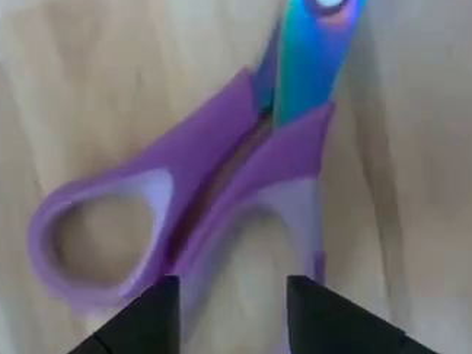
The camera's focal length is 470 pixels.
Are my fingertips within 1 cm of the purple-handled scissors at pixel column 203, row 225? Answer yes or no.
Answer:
no
